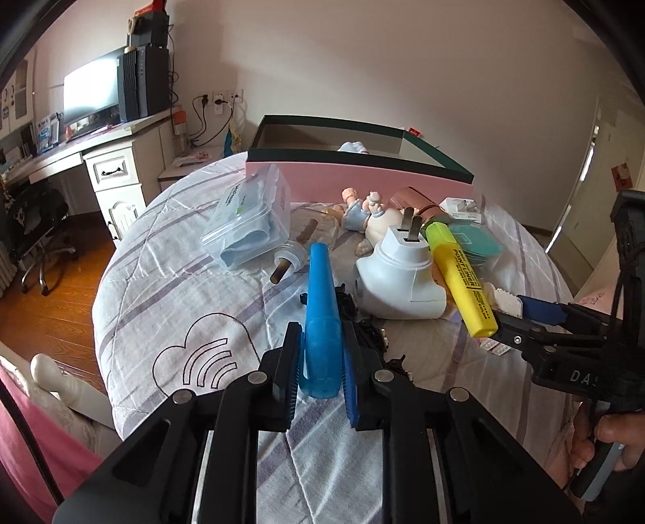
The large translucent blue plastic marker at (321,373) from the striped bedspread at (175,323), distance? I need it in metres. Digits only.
0.100

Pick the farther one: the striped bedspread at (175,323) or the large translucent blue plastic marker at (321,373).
striped bedspread

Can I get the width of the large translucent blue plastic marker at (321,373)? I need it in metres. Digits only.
0.016

